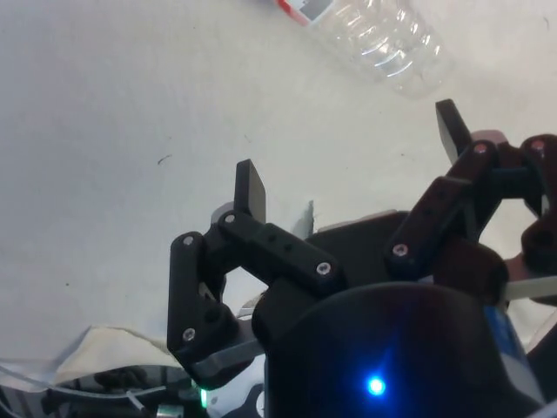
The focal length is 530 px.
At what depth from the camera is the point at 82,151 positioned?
461 mm

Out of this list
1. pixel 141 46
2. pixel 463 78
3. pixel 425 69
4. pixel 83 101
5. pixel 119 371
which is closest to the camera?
pixel 425 69

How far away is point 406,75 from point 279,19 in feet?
0.338

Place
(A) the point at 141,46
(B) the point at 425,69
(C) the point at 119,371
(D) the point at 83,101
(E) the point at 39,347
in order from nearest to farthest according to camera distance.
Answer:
(B) the point at 425,69 < (A) the point at 141,46 < (D) the point at 83,101 < (E) the point at 39,347 < (C) the point at 119,371

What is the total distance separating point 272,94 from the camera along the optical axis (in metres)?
0.441

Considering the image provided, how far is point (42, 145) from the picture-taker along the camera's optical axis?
0.452 metres

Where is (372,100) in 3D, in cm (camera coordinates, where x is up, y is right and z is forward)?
(10.2, 8.0, 45.9)

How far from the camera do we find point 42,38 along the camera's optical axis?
38.4 centimetres

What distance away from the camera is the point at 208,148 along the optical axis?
47.5 centimetres

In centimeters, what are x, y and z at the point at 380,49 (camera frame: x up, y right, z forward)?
(11.3, 6.7, 35.6)

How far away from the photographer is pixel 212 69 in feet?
1.370

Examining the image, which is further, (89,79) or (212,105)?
(212,105)

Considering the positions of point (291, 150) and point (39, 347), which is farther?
point (39, 347)

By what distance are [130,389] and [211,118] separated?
17.94 inches

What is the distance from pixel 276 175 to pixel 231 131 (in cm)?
6.8

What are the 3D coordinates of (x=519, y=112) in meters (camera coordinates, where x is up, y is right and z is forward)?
(0.097, 0.218, 0.488)

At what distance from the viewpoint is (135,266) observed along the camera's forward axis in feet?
1.906

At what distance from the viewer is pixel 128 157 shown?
1.547 feet

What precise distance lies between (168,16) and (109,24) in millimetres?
43

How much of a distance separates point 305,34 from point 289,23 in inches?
0.63

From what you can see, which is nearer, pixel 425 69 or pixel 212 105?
pixel 425 69

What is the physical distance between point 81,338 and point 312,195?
1.161 ft

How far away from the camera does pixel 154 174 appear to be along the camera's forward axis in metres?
0.489
